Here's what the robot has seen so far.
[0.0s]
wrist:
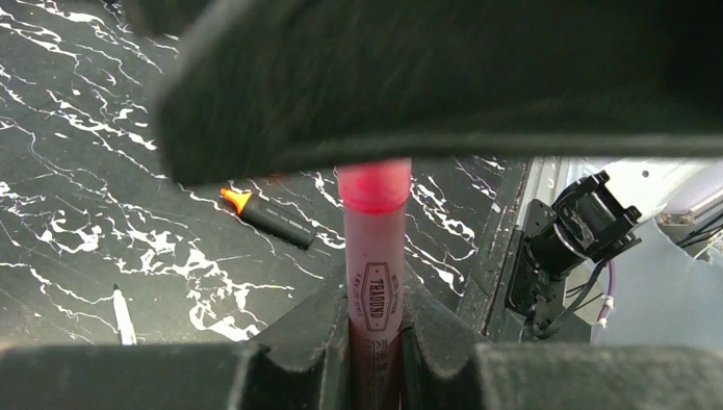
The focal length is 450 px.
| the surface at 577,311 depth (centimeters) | 53.6 |
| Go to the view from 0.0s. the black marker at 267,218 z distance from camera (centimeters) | 43.7 |
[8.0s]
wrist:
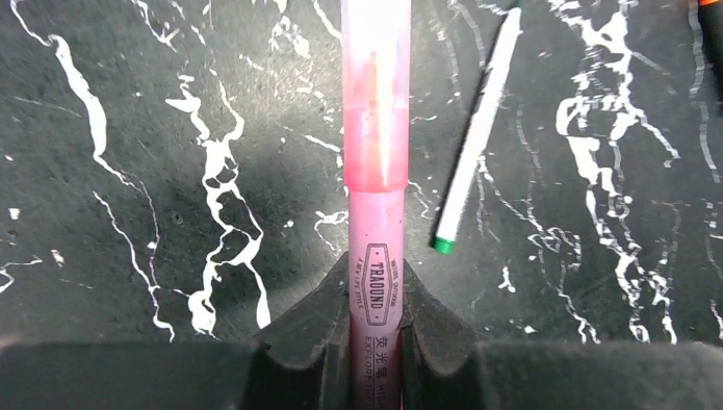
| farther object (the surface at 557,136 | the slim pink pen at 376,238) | surface at 557,136 |
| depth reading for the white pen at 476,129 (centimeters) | 22.5 |
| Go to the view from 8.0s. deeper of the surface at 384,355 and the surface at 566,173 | surface at 566,173 |
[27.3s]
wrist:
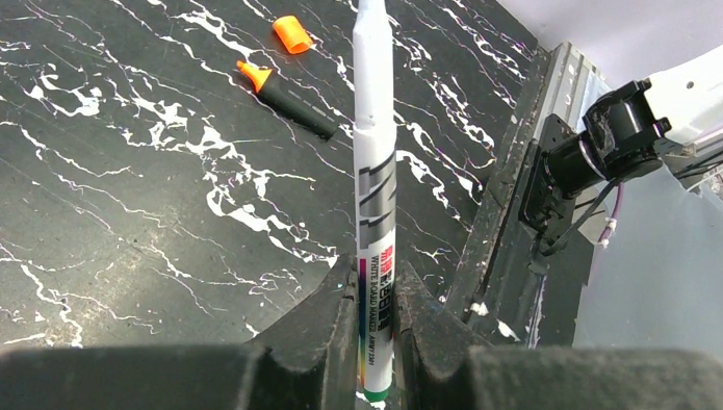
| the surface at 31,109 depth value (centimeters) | 30.2 |
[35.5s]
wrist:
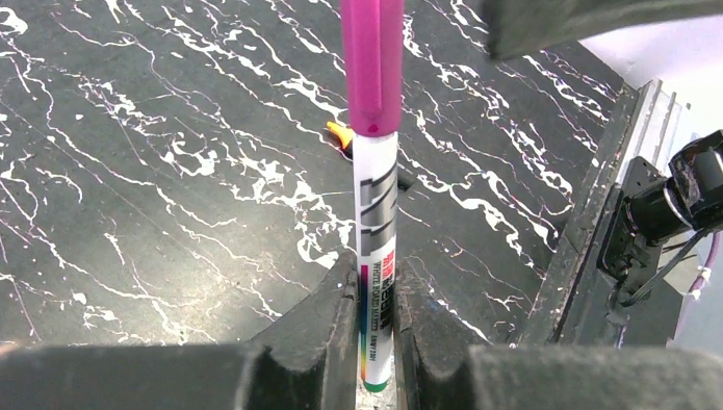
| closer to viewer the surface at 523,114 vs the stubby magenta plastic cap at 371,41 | stubby magenta plastic cap at 371,41 |
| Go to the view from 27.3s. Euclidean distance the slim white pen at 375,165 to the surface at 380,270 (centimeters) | 2.9 |
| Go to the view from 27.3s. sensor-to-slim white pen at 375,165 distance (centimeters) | 10.0 |
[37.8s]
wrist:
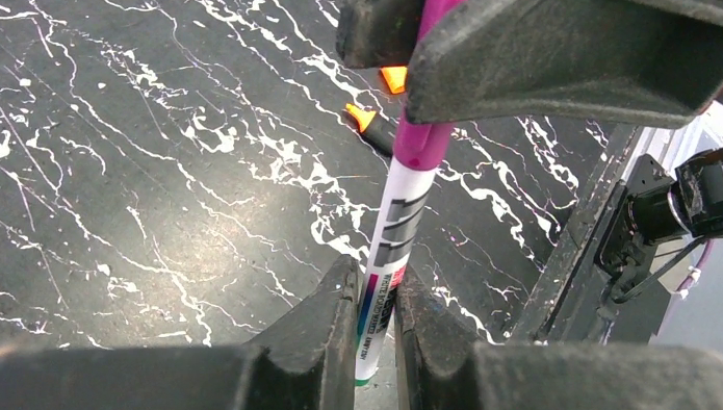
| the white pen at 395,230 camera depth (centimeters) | 10.7 |
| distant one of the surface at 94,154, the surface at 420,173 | surface at 94,154 |
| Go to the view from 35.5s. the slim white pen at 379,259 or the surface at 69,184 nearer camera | slim white pen at 379,259 |
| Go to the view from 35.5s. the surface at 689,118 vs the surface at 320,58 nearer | surface at 320,58 |
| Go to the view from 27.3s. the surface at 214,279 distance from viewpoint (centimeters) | 31.4 |
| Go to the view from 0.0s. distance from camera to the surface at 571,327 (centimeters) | 51.7 |
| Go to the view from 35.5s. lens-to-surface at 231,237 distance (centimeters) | 36.3 |
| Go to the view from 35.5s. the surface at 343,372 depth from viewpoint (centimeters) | 8.5 |
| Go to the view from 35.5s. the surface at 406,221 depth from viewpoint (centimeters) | 42.5 |
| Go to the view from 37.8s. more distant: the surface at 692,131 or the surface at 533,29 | surface at 692,131 |
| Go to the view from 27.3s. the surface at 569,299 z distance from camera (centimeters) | 47.8 |
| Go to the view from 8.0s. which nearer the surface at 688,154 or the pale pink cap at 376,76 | pale pink cap at 376,76 |
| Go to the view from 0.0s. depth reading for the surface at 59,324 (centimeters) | 33.0 |
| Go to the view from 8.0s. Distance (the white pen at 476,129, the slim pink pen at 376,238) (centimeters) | 15.7 |
